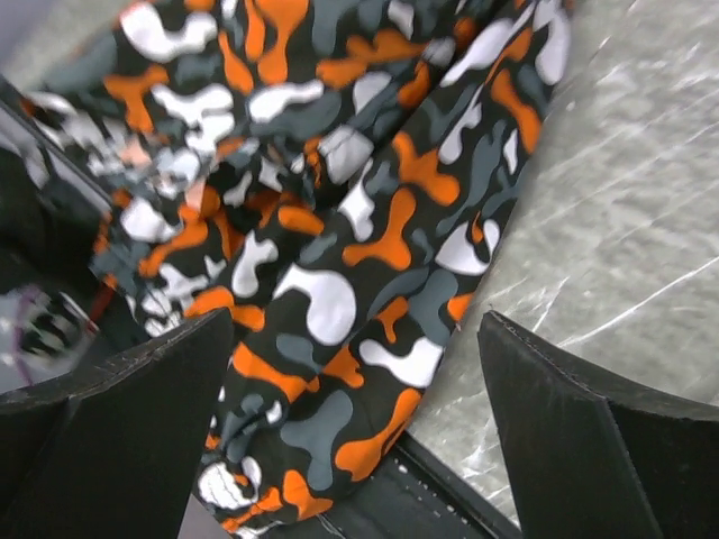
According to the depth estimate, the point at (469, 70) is 211 mm from the camera.
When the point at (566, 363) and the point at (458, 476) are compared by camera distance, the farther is the point at (458, 476).
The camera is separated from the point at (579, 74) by 321 mm.
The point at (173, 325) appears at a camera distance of 289 mm.
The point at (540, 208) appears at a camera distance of 308 mm.
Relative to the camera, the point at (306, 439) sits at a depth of 259 mm.
